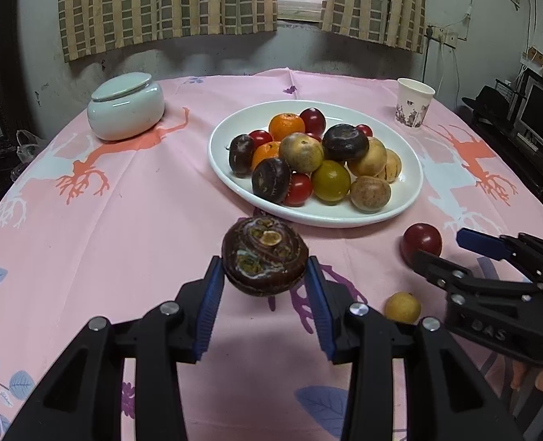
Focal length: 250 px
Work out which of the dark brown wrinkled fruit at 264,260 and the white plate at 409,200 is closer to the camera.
The dark brown wrinkled fruit
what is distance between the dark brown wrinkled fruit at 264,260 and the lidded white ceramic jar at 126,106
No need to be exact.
33 centimetres
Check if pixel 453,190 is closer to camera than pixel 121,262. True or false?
False
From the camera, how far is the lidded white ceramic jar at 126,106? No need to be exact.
29 centimetres
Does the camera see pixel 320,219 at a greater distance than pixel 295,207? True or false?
False
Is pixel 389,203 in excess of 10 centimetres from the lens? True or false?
True
